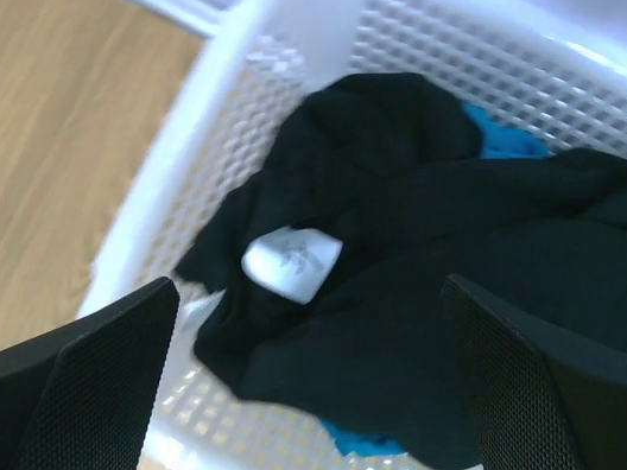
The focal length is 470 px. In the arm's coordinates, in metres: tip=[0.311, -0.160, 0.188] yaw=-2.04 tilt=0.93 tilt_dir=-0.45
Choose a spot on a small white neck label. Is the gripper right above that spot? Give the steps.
Small white neck label: at (292, 262)
Where the gripper would land: (322, 273)
Offset right in the picture ~ -0.017 m
Offset up in the picture ~ 0.006 m
Picture right, in the arm's axes = (cos(yaw), sin(yaw)) = (cos(-2.04), sin(-2.04)) = (-0.452, -0.892)
Picture up, in the arm's axes = (-sin(yaw), cos(yaw)) = (0.892, -0.452)
Move = offset right * picture right + offset up * picture up = -0.017 * (-0.452, -0.892) + 0.006 * (0.892, -0.452) = (0.013, 0.012) m
Target = tip + move = (0.311, -0.160) + (0.013, 0.012) = (0.324, -0.148) m
Distance to move = sqrt(0.013**2 + 0.012**2) = 0.018 m
Lined up (within 0.02 m)? 0.018 < 0.02, so yes
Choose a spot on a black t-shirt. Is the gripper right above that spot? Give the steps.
Black t-shirt: at (439, 247)
Where the gripper would land: (322, 273)
Offset right in the picture ~ 0.058 m
Offset up in the picture ~ 0.012 m
Picture right, in the arm's axes = (cos(yaw), sin(yaw)) = (cos(-2.04), sin(-2.04)) = (-0.452, -0.892)
Picture up, in the arm's axes = (-sin(yaw), cos(yaw)) = (0.892, -0.452)
Move = offset right * picture right + offset up * picture up = 0.058 * (-0.452, -0.892) + 0.012 * (0.892, -0.452) = (-0.016, -0.057) m
Target = tip + move = (0.311, -0.160) + (-0.016, -0.057) = (0.295, -0.217) m
Distance to move = sqrt((-0.016)**2 + (-0.057)**2) = 0.059 m
Lined up (within 0.02 m)? 0.059 >= 0.02, so no
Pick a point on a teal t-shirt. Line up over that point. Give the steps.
Teal t-shirt: at (499, 139)
Where the gripper would land: (322, 273)
Offset right in the picture ~ 0.106 m
Offset up in the picture ~ 0.077 m
Picture right, in the arm's axes = (cos(yaw), sin(yaw)) = (cos(-2.04), sin(-2.04)) = (-0.452, -0.892)
Picture up, in the arm's axes = (-sin(yaw), cos(yaw)) = (0.892, -0.452)
Move = offset right * picture right + offset up * picture up = 0.106 * (-0.452, -0.892) + 0.077 * (0.892, -0.452) = (0.021, -0.129) m
Target = tip + move = (0.311, -0.160) + (0.021, -0.129) = (0.332, -0.289) m
Distance to move = sqrt(0.021**2 + (-0.129)**2) = 0.131 m
Lined up before the move (within 0.02 m)? 0.131 >= 0.02, so no
